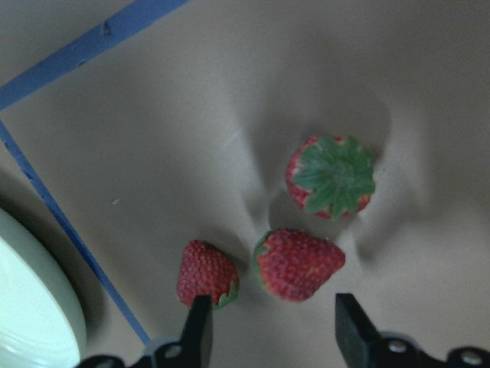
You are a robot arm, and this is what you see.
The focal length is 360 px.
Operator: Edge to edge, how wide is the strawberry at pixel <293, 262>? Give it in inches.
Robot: 1.3 inches
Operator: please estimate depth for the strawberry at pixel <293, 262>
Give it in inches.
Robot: 5.7 inches
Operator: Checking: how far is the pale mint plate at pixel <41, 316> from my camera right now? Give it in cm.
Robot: 27.4 centimetres
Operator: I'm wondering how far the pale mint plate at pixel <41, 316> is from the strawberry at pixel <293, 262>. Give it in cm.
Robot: 23.1 centimetres
